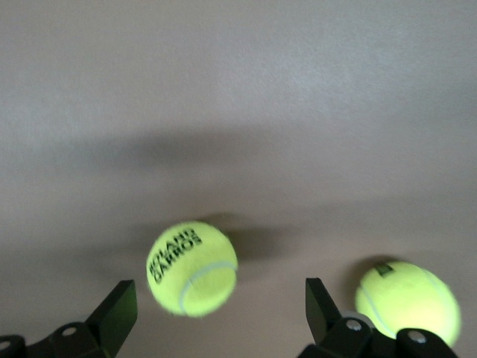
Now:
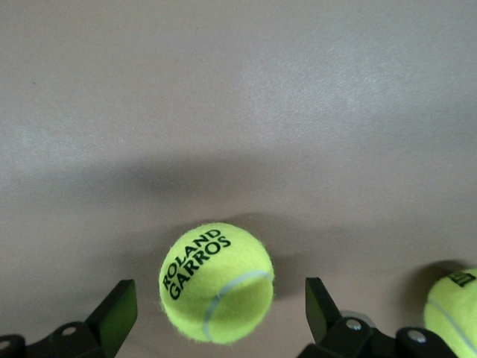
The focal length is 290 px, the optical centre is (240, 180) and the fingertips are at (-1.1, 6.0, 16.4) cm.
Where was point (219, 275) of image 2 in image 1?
[191, 266]
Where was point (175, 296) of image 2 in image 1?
[158, 281]
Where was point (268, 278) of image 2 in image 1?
[229, 267]
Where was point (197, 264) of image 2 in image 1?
[174, 257]
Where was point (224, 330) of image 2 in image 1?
[195, 308]
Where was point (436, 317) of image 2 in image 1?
[362, 299]
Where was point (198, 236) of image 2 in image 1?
[177, 233]
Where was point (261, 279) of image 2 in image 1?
[222, 268]
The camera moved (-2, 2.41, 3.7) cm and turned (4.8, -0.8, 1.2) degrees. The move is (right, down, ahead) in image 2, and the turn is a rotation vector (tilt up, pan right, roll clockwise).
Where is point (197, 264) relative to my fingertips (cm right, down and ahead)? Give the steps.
Same point in image 1: (174, 257)
Lens distortion: small
With the camera's turn undone = (174, 257) rotated by (-4.8, 0.8, -1.2) degrees = (178, 285)
Disparity in y = 285 − 264 = 21 px
Pixels from centre = 285 − 180 = 105 px
Depth = (focal length × move down − pixels from centre × move ahead) / disparity = (290 × 2.41 − 105 × 3.7) / 21 = (698.9 − 388.5) / 21 = 310.4 / 21 = 14.8 cm
Right of the camera = (x − centre x) × depth / focal length = (197 − 240) × 14.8 / 290 = -2.2 cm
Down from the camera = (y − centre y) × depth / focal length = (264 − 180) × 14.8 / 290 = 4.3 cm
Offset = (right, down, depth) − fingertips = (-2.2, 4.3, 14.8) − (-1.1, 6.0, 16.4) = (-1.1, -1.7, -1.6) cm
Between the fingers? no
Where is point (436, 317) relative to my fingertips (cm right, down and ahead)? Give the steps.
Same point in image 1: (362, 299)
Lens distortion: small
With the camera's turn undone = (362, 299) rotated by (-4.8, 0.8, -1.2) degrees = (375, 327)
Disparity in x = 375 − 436 = -61 px
Pixels from centre = 375 − 240 = 135 px
Depth = (focal length × move right − pixels from centre × move ahead) / disparity = (290 × (-2) − 135 × 3.7) / (-61) = (-580 − 499.5) / (-61) = -1079.5 / (-61) = 17.7 cm
Right of the camera ≈ 12.1 cm
Down from the camera ≈ 8.5 cm
Offset = (right, down, depth) − fingertips = (12.1, 8.5, 17.7) − (-1.1, 6.0, 16.4) = (13.2, 2.5, 1.3) cm
Between the fingers? no
